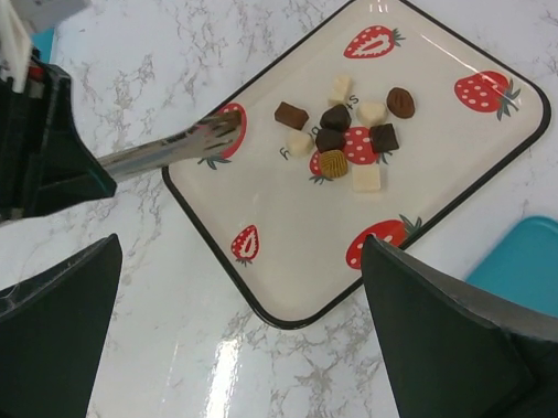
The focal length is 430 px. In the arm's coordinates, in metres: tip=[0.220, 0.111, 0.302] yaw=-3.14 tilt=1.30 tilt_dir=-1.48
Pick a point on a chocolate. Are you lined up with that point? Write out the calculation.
Chocolate: at (288, 115)
Where the gripper would land, going straight down: (334, 332)
Offset right in the picture: about -0.029 m
Offset up in the picture: about 0.236 m
Picture right, in the arm's axes = (cos(yaw), sin(yaw)) = (cos(-3.14), sin(-3.14)) = (-1.000, -0.002)
Picture up, in the arm's axes = (-sin(yaw), cos(yaw)) = (0.002, -1.000)
Move = offset right * picture right + offset up * picture up = -0.029 * (-1.000, -0.002) + 0.236 * (0.002, -1.000) = (0.029, -0.236) m
New position = tip + move = (0.220, 0.111) + (0.029, -0.236) = (0.249, -0.125) m
Distance to move = sqrt(0.029^2 + (-0.236)^2) = 0.238 m
Lined up (within 0.02 m)? 0.238 >= 0.02, so no
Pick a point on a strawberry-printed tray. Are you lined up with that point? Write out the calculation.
Strawberry-printed tray: at (286, 228)
Where the gripper would land, going straight down: (334, 332)
Offset right in the picture: about -0.041 m
Offset up in the picture: about 0.106 m
Picture right, in the arm's axes = (cos(yaw), sin(yaw)) = (cos(-3.14), sin(-3.14)) = (-1.000, -0.002)
Picture up, in the arm's axes = (-sin(yaw), cos(yaw)) = (0.002, -1.000)
Move = offset right * picture right + offset up * picture up = -0.041 * (-1.000, -0.002) + 0.106 * (0.002, -1.000) = (0.041, -0.106) m
New position = tip + move = (0.220, 0.111) + (0.041, -0.106) = (0.261, 0.005) m
Distance to move = sqrt(0.041^2 + (-0.106)^2) = 0.114 m
Lined up (within 0.02 m)? 0.114 >= 0.02, so no
